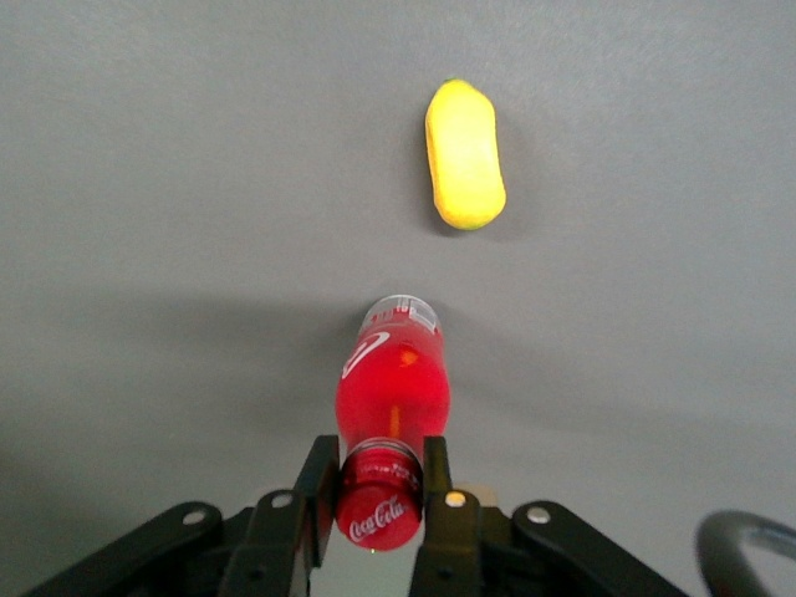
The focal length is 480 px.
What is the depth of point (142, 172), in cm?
31.0
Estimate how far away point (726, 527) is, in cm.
37.7
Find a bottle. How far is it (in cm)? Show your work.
Location: (393, 391)
Endpoints: (338, 422), (445, 422)
Size in the image = 445 − 338 = 107 px
True size ≈ 4.1 cm
Depth = focal length × true size / size in the image = 480 × 4.1 / 107 = 18.4 cm
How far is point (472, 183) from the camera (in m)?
0.264
